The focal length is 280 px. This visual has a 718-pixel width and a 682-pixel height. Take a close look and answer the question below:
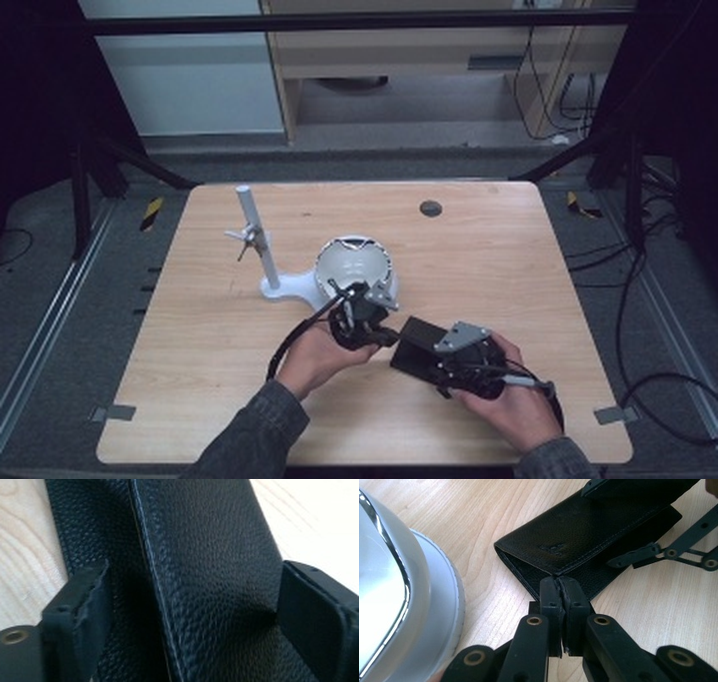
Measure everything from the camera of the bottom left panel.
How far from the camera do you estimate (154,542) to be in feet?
0.25

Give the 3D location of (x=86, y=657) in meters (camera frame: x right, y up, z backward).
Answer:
(-0.022, -0.018, -0.066)

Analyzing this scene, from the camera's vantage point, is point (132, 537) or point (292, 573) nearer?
point (292, 573)

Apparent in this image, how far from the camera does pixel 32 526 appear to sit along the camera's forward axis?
0.397 ft

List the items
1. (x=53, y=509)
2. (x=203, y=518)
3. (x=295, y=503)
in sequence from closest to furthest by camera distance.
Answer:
(x=203, y=518), (x=53, y=509), (x=295, y=503)

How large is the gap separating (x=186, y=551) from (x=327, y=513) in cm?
12.9

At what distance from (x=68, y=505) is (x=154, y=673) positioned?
0.235ft

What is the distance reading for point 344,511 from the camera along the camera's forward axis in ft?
0.57

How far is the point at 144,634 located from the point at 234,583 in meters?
0.04

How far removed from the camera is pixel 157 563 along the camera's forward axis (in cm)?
7.5

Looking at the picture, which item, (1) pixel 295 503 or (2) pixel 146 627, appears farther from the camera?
(1) pixel 295 503

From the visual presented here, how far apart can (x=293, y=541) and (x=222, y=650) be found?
4.03 inches

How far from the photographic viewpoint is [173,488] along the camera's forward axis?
0.282ft

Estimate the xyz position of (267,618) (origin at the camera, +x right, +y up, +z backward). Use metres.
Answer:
(0.029, -0.012, -0.095)

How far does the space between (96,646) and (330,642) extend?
0.193 ft

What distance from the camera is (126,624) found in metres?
0.10

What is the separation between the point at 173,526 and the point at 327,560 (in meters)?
0.12

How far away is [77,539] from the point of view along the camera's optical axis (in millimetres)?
104

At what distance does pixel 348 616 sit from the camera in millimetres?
65

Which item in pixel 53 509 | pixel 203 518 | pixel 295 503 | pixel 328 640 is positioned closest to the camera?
pixel 328 640

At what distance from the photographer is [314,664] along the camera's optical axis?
0.08m

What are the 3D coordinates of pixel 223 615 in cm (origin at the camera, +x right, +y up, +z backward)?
(1.3, -1.0, -8.4)
